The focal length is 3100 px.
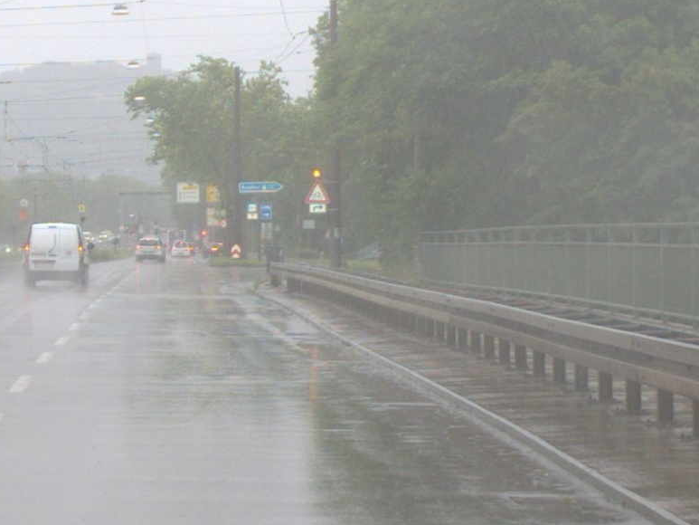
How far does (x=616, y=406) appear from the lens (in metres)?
23.4

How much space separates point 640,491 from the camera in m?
16.9

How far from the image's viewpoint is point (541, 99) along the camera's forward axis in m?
75.0

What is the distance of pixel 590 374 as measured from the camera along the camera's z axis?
25.6 metres

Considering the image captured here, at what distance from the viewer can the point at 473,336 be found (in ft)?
119

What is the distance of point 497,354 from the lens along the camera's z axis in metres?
32.3

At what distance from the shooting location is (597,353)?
22.6 meters

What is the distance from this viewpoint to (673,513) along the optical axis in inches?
600

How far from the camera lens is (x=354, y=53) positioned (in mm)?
79909

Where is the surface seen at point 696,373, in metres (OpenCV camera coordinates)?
(2.05, 0.65, 18.45)
